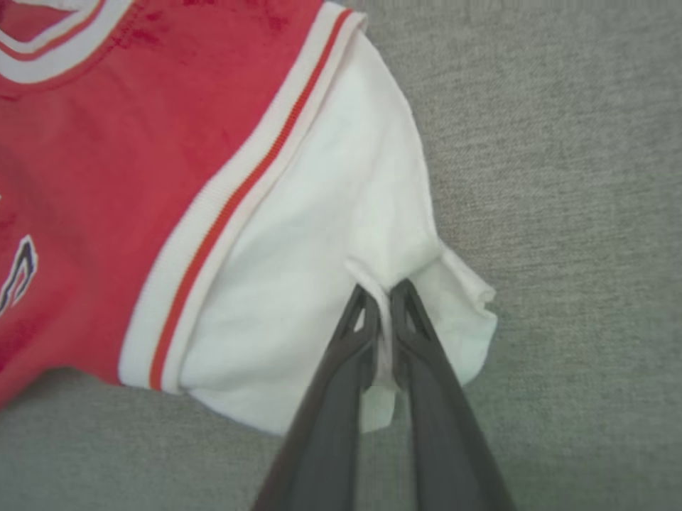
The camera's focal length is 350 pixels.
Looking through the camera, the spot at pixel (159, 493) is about 0.14 m away.
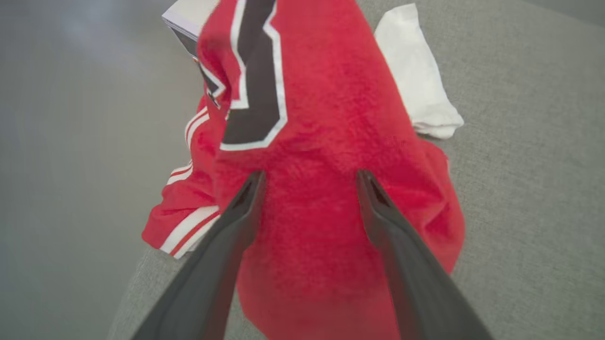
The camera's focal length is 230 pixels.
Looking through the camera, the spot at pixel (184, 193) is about 0.15 m away.
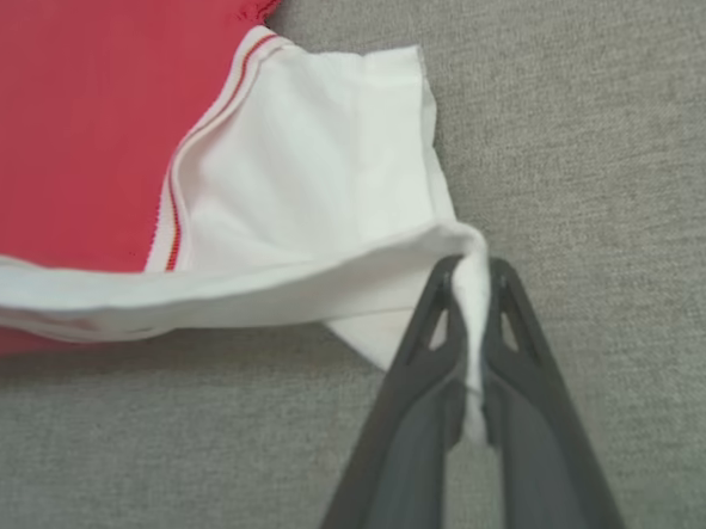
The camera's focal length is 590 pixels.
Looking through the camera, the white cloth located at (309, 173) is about 0.16 m away.
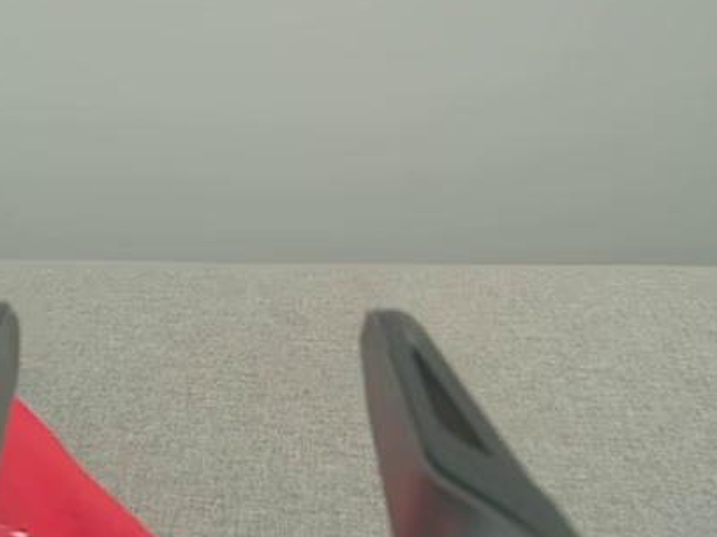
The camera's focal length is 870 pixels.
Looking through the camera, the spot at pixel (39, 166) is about 0.67 m away.
